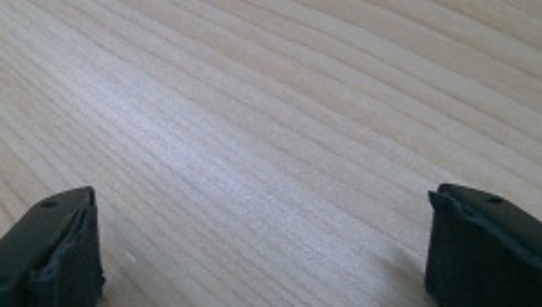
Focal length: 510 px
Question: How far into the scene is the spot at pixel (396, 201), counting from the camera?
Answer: 0.120 metres.

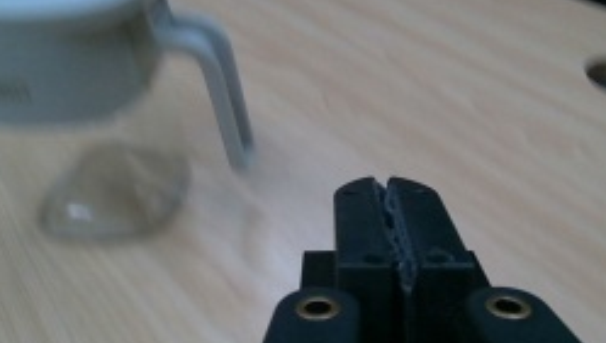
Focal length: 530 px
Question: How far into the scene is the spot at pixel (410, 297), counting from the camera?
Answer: 0.076 metres.

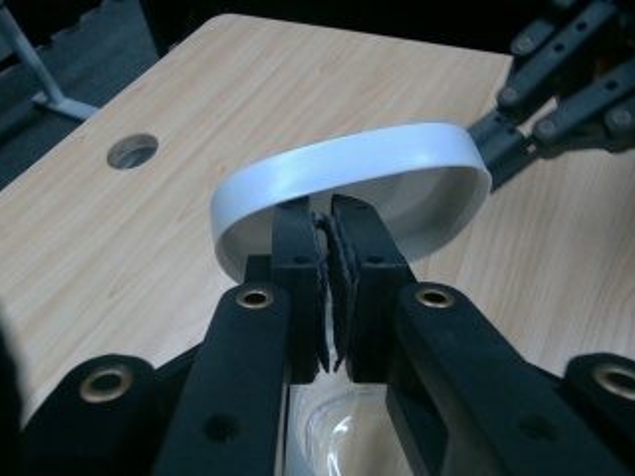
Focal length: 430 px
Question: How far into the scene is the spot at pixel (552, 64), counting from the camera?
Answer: 0.205 metres.

